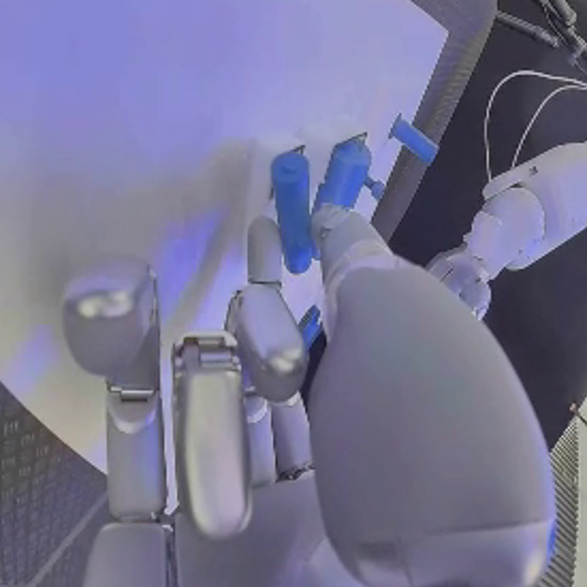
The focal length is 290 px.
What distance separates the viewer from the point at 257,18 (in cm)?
7.7

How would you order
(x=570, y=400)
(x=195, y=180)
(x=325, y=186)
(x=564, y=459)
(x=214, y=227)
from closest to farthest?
(x=195, y=180) → (x=214, y=227) → (x=325, y=186) → (x=570, y=400) → (x=564, y=459)

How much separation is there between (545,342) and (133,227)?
122.4 cm

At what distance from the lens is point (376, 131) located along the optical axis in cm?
21.1

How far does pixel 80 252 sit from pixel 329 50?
118 mm

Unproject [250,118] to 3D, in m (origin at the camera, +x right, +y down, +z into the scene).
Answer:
(-0.017, -0.052, 0.101)

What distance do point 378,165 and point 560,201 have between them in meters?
0.264

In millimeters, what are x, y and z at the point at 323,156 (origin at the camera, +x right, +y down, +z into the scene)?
(14, -55, 140)

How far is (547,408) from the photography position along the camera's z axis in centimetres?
82.3

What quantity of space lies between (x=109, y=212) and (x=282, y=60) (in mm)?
74

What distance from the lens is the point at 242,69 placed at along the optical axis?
3.34 inches

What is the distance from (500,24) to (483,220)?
50.1 cm

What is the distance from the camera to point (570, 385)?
2.500 ft

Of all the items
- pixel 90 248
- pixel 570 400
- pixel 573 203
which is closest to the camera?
pixel 90 248

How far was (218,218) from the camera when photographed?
11.6 cm

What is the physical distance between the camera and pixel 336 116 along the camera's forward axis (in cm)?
15.0

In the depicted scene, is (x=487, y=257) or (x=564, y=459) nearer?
(x=487, y=257)

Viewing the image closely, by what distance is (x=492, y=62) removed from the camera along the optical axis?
19.93 inches

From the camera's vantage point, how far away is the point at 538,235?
0.282m

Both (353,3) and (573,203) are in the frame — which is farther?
(573,203)

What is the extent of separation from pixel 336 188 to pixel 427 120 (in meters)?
0.343

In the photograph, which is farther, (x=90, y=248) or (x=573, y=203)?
(x=573, y=203)

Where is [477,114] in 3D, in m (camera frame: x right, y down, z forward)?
(0.473, -0.387, 0.607)
